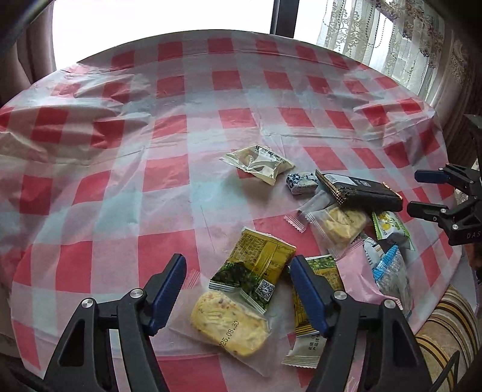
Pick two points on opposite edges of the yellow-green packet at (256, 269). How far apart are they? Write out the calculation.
Actual size ~ 4.1 cm
Edge pixels: (228, 255), (277, 280)
Size in the image = sqrt((277 - 228)**2 + (280 - 255)**2) = 55 px
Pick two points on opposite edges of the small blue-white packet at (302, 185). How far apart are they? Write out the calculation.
Actual size ~ 2.5 cm
Edge pixels: (301, 172), (303, 194)
Size in the image = sqrt((303 - 301)**2 + (194 - 172)**2) = 22 px
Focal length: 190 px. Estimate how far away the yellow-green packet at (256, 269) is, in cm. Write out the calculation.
Distance from the camera = focal length * actual size / size in the image = 190 * 4.1 / 55 = 14.2 cm
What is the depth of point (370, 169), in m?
0.249
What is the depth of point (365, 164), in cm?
25.7
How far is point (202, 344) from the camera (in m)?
0.111
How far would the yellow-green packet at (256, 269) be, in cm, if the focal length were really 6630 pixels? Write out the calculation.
Distance from the camera = focal length * actual size / size in the image = 6630 * 4.1 / 55 = 494.2 cm
